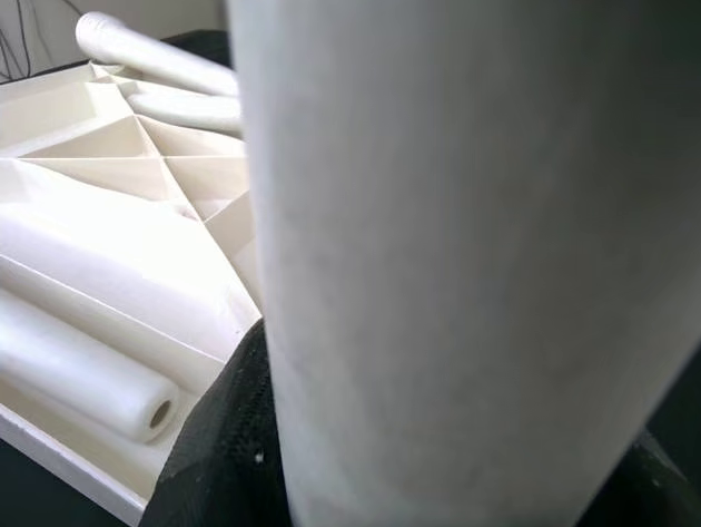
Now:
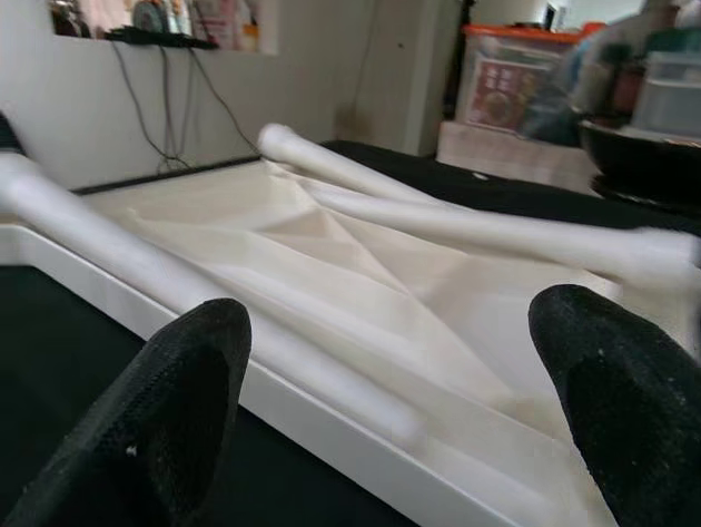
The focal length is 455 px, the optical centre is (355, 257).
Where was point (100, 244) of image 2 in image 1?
out of view
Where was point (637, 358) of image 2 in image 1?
on the gripper
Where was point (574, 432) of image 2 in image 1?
on the gripper
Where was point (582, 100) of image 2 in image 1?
out of view
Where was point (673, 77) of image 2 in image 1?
out of view
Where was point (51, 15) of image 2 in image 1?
out of view
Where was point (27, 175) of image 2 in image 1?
out of view
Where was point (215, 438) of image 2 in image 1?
on the gripper
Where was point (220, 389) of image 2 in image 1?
on the gripper
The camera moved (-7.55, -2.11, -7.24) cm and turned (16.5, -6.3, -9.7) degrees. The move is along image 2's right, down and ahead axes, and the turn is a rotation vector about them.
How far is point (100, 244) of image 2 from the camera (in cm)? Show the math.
Match in image 1: out of view, so can't triangulate
Estimated depth ≈ 30.0 cm
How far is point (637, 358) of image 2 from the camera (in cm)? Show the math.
Match in image 1: it moves with the camera, so can't triangulate
Estimated depth ≈ 6.9 cm
